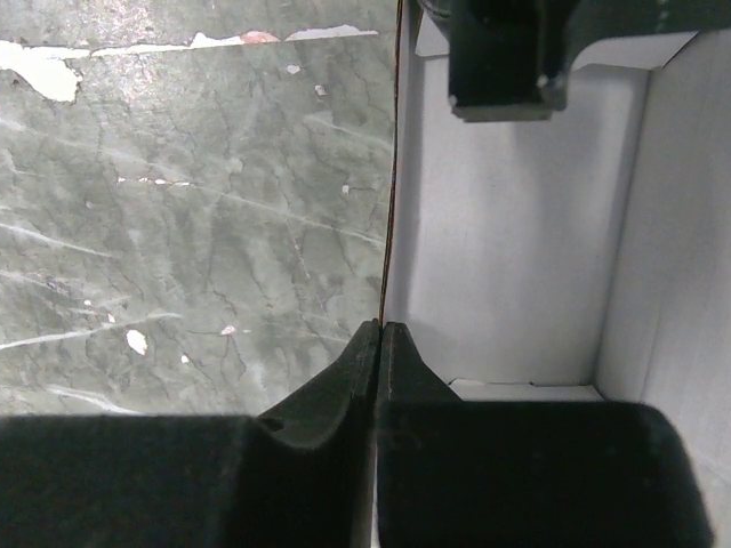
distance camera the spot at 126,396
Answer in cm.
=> 16.8 cm
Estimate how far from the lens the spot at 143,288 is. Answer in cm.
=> 15.7 cm
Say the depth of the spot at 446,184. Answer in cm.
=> 14.9 cm
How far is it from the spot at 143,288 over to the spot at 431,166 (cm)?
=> 9.6 cm
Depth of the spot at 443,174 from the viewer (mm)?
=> 149 mm
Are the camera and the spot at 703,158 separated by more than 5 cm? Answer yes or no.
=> yes
